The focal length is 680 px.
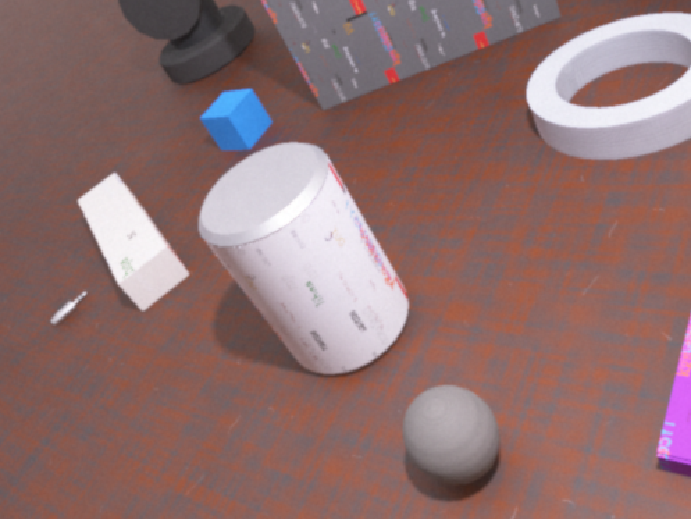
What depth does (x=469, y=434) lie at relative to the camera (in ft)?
0.933

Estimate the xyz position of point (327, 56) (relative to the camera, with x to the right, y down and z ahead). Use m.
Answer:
(-0.015, -0.170, 0.564)

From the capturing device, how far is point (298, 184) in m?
0.319

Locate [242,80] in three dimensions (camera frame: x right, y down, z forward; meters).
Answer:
(-0.114, -0.199, 0.737)

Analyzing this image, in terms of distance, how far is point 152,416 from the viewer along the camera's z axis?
421mm

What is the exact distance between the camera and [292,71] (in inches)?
27.23

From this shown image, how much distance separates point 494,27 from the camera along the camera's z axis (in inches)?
21.30

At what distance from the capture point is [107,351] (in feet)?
1.607

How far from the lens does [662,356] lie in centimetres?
31.0

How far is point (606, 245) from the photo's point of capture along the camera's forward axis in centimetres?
36.4

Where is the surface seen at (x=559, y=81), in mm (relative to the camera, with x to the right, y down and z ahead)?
(135, -114, 445)

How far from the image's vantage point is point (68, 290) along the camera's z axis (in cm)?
57.9
